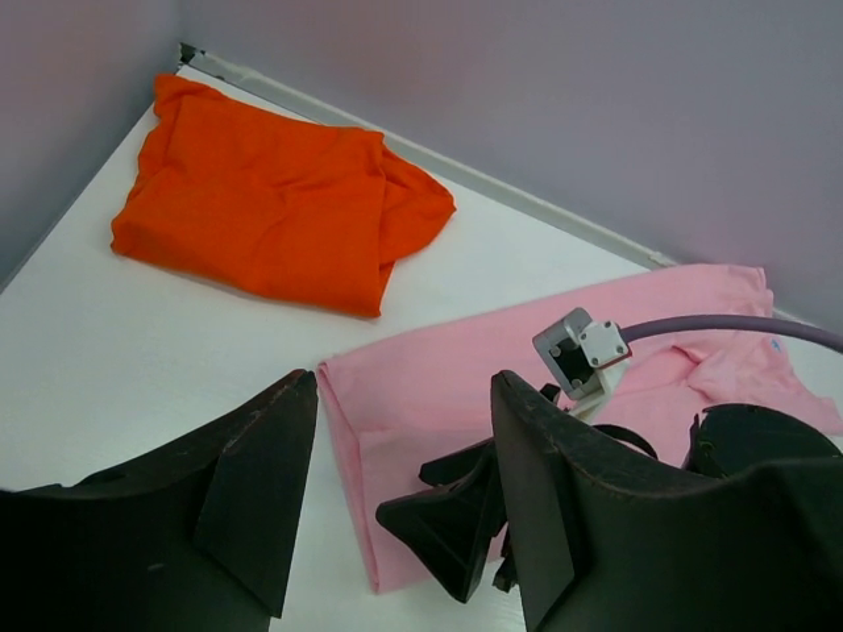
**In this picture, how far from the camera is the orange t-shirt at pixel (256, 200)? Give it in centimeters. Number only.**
46.0

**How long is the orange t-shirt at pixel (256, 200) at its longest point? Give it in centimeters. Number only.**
27.4

